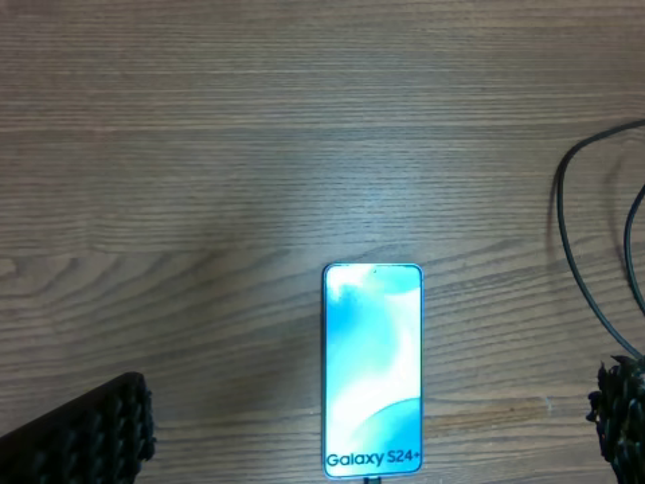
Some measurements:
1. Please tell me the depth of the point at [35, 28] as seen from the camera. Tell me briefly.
The depth is 33 cm.
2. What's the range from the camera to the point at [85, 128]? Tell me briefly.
The depth is 33 cm.
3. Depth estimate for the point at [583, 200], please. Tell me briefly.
The point at [583, 200] sits about 35 cm away.
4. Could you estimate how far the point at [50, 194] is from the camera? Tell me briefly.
Somewhere near 32 cm.
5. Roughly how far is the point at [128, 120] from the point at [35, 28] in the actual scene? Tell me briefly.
Best guess: 9 cm.
